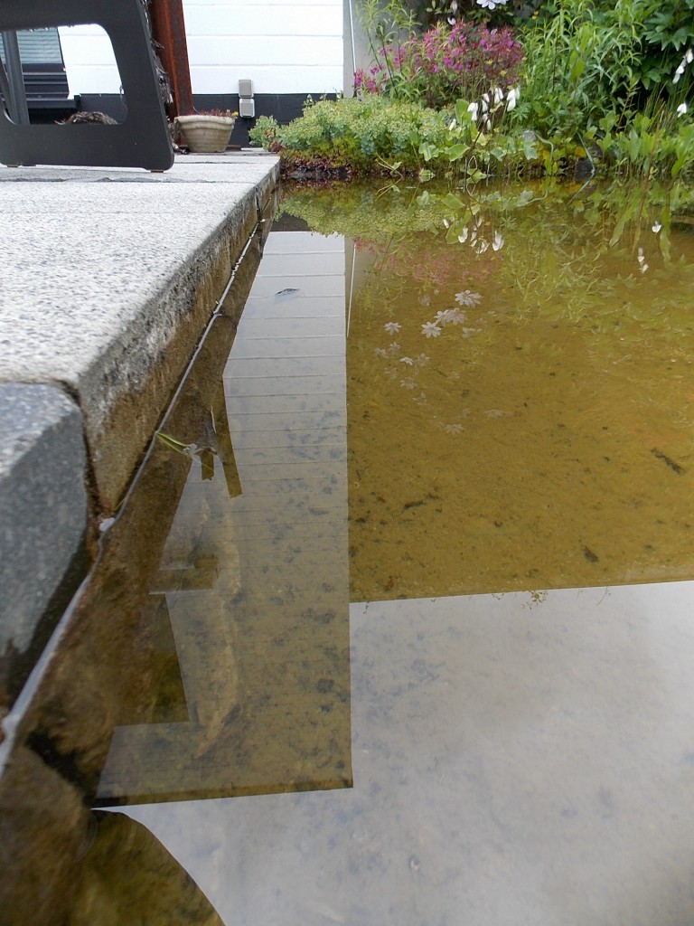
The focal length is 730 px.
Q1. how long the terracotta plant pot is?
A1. Around 0.26 m

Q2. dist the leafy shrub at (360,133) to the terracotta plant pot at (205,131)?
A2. Around 0.86 m

